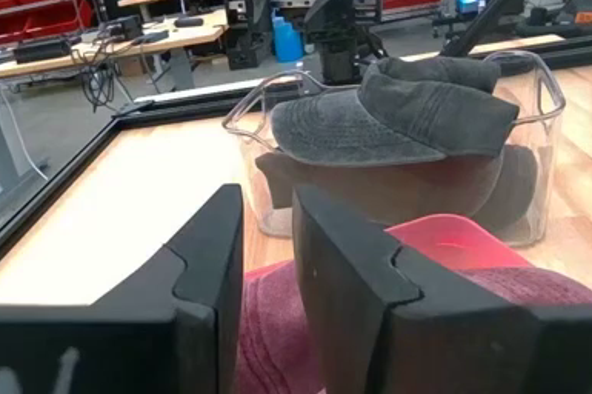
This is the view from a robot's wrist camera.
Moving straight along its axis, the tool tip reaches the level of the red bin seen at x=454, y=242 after 158 mm.
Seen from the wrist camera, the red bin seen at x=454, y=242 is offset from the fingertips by 126 mm to the right.
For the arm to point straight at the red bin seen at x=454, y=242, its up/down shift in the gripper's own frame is 112 mm down.
